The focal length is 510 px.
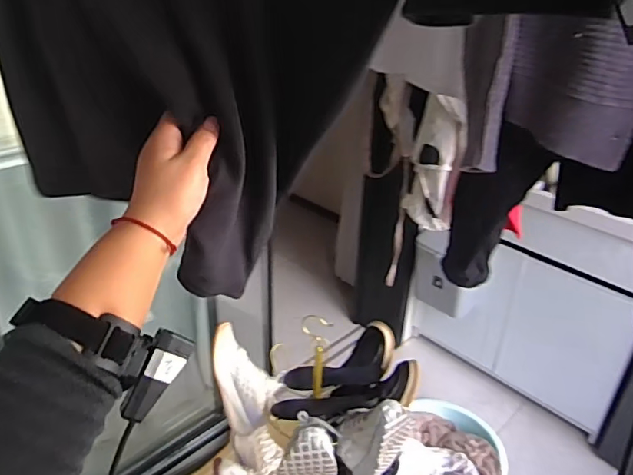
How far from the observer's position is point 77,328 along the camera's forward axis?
339mm

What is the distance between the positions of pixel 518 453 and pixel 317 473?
144.3 cm

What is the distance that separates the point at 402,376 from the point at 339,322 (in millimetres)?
1528

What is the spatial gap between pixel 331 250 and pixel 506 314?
3.381ft

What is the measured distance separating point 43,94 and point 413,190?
0.971 meters

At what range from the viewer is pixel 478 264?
104.4cm

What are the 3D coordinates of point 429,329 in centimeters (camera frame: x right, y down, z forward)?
(49.2, 40.2, 222.8)

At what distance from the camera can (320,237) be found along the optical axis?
8.978 feet

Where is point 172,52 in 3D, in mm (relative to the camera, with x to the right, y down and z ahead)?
(-106, -137, 376)

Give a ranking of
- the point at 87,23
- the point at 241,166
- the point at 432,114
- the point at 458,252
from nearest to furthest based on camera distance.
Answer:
1. the point at 87,23
2. the point at 241,166
3. the point at 458,252
4. the point at 432,114

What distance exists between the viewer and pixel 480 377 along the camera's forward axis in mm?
2130

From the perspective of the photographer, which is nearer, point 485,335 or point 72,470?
point 72,470

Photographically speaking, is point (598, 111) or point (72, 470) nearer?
point (72, 470)

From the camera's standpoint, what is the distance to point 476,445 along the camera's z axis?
145.9 cm

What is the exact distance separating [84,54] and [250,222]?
199mm

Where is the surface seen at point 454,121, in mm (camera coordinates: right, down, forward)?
(311, -262, 1149)

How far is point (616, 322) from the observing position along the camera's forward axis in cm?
161.6

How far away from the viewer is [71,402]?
0.316 metres

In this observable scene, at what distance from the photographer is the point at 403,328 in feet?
7.479

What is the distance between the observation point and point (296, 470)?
0.894 metres

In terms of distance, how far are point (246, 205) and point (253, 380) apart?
0.687 m

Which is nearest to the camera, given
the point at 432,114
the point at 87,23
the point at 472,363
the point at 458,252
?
the point at 87,23

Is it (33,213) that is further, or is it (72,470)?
(33,213)
